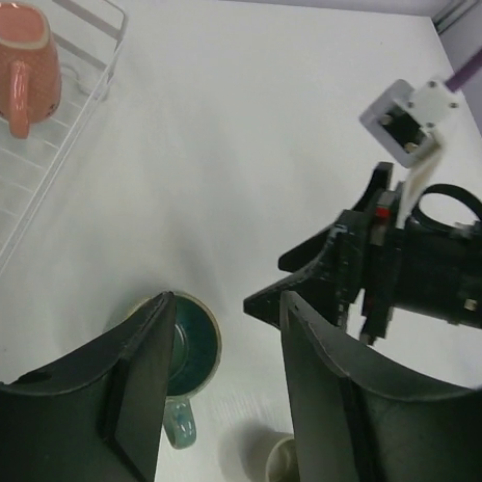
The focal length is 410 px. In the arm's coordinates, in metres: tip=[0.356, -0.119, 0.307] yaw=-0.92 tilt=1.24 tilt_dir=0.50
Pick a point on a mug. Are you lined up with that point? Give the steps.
Mug: at (18, 68)
Spot straight below the gripper: (116, 358)
Gap right in the image ~ -0.112 m
Gap up in the image ~ 0.209 m
Image right, in the arm's axes = (cos(yaw), sin(yaw)) = (cos(-0.92), sin(-0.92)) = (0.606, -0.796)
Image up, in the arm's axes = (-sin(yaw), cos(yaw)) = (0.796, 0.606)
Move = gap right * image right + gap up * image up = -0.112 * (0.606, -0.796) + 0.209 * (0.796, 0.606) = (0.098, 0.216) m
Target = tip + move = (0.356, -0.119) + (0.098, 0.216) = (0.454, 0.097) m
Length of the move = sqrt(0.098**2 + 0.216**2) = 0.237 m
Lined up (within 0.02 m)? 0.237 >= 0.02, so no
